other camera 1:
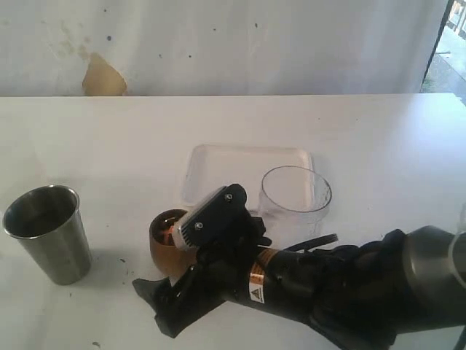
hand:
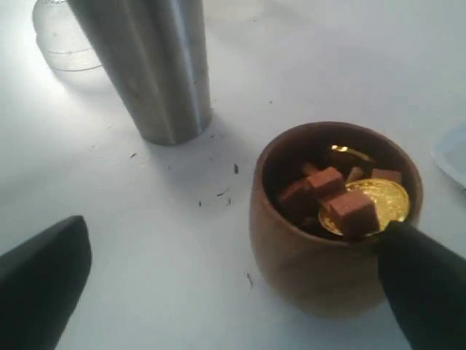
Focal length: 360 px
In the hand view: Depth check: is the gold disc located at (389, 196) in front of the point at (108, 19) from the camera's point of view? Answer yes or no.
yes

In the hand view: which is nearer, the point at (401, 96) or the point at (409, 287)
the point at (409, 287)

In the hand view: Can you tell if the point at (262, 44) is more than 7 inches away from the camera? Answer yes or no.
yes

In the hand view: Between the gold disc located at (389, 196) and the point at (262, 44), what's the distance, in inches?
about 10.3 inches

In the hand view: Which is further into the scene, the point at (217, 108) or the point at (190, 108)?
the point at (217, 108)

